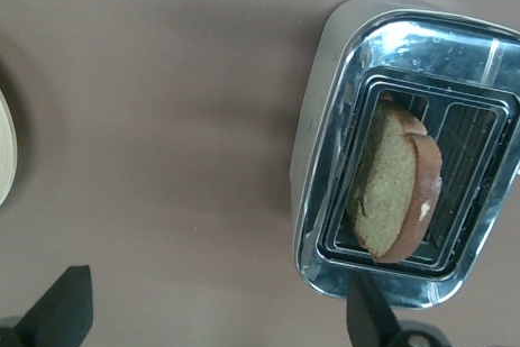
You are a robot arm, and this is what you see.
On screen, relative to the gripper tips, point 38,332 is lower.
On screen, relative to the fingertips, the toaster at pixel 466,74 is higher.
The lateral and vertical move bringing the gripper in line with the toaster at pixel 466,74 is 16cm to the right and 8cm up.
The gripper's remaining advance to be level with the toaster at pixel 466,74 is 15cm.
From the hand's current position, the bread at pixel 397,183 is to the right.
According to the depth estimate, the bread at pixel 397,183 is 31cm from the camera.
